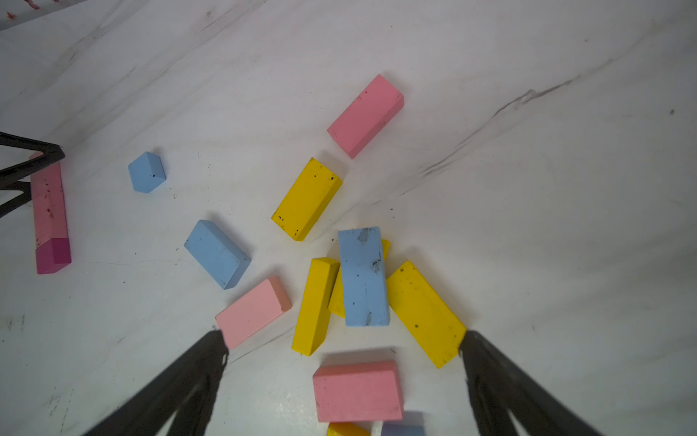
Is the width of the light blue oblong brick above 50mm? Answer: No
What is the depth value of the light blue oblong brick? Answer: About 164mm from the camera.
